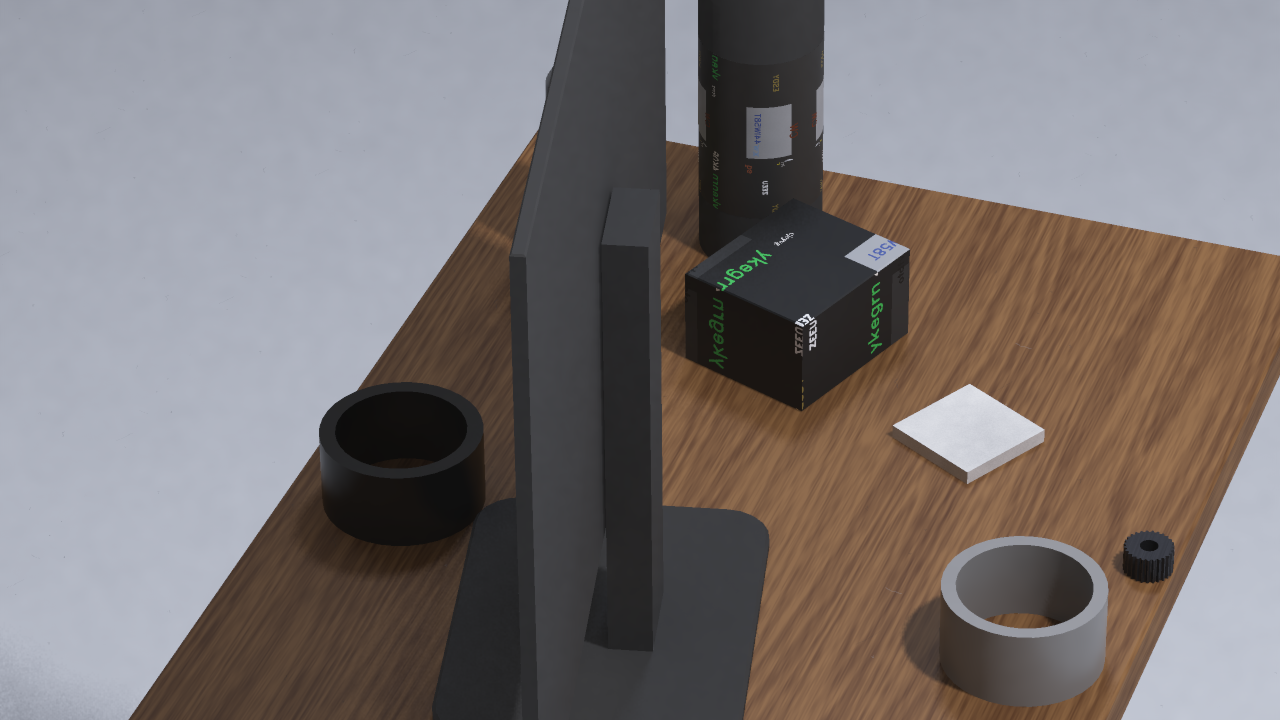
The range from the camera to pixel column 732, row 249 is 328 cm.
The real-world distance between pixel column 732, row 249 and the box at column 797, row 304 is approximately 7 cm.
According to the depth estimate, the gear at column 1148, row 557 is 311 cm from the camera.
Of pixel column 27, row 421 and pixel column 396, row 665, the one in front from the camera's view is pixel column 396, row 665.
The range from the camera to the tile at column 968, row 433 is 322 cm.
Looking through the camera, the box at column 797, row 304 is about 323 cm away.
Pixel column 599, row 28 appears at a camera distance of 284 cm.
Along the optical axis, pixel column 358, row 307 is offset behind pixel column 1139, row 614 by 183 cm.
